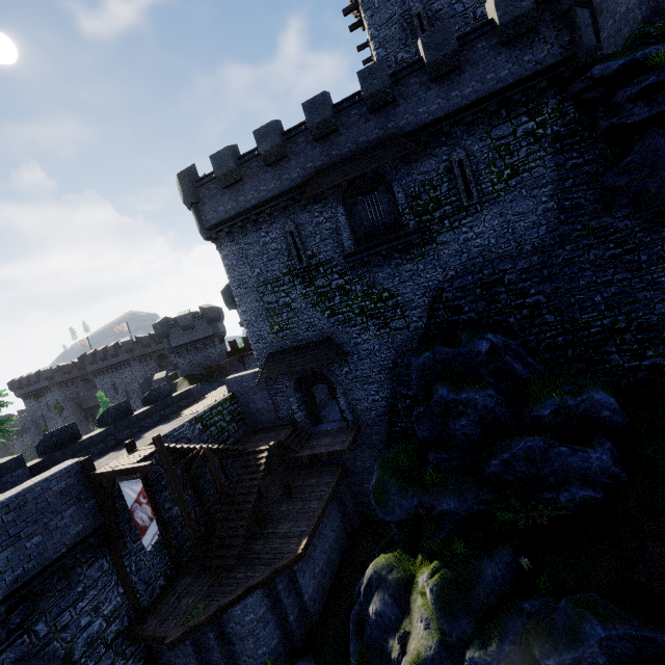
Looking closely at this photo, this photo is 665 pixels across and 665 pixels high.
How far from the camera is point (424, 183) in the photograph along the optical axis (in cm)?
1652

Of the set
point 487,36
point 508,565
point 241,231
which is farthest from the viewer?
point 241,231

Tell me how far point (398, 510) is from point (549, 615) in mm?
5746

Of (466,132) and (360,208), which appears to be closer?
(466,132)

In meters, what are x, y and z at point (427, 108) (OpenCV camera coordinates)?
(4.44, -10.46, 15.53)

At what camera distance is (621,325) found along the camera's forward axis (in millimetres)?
14289

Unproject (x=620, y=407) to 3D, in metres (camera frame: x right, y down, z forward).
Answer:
(11.29, 2.95, 13.02)

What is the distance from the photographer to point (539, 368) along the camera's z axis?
14.9 m

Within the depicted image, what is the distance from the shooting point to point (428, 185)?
1648 cm

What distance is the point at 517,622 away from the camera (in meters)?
10.7

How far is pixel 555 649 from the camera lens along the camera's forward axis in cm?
971

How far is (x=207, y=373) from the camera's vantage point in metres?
37.2

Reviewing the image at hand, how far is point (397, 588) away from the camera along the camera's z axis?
12711 mm

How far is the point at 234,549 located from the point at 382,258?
612 inches

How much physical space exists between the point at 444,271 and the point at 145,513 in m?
16.4

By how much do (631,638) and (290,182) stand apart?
2166 centimetres

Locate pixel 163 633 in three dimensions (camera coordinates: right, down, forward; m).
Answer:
(-6.24, 11.12, 12.30)

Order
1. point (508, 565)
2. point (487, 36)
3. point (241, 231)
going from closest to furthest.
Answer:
point (508, 565)
point (487, 36)
point (241, 231)

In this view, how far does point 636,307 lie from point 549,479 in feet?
27.6

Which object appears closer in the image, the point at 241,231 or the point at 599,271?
the point at 599,271

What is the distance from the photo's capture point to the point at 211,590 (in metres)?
13.7

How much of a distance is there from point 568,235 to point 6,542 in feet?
78.2

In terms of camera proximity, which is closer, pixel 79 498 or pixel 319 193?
pixel 79 498
